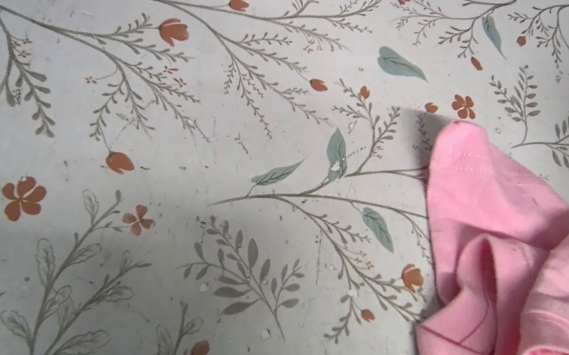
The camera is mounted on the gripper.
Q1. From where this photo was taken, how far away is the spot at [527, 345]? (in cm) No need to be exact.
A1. roughly 16 centimeters

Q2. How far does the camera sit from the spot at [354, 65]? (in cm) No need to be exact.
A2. roughly 24 centimeters

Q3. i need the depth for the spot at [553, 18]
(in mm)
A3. roughly 313 millimeters

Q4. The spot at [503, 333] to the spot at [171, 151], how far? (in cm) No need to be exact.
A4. roughly 16 centimeters

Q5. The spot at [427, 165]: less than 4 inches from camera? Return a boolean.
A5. false

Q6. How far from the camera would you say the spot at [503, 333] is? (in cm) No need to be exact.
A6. roughly 18 centimeters

